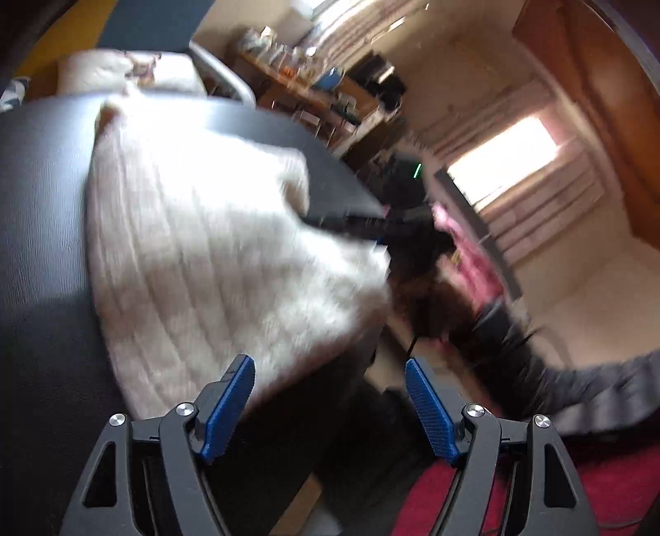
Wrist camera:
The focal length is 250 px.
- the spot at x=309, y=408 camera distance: 220 millimeters
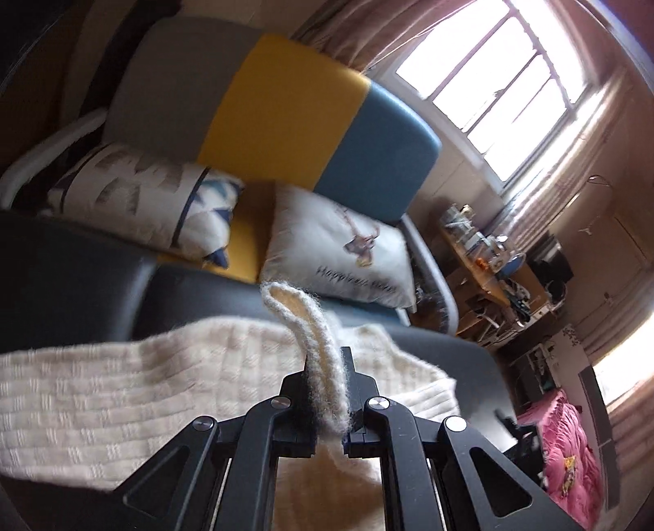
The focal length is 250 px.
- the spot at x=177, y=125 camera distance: 524 millimeters
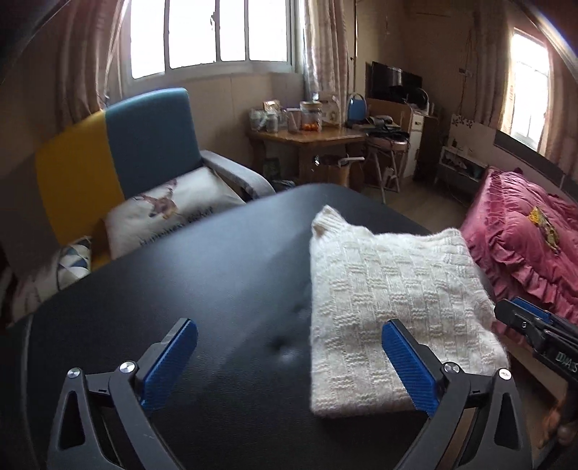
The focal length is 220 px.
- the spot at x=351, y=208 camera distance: 490 millimeters
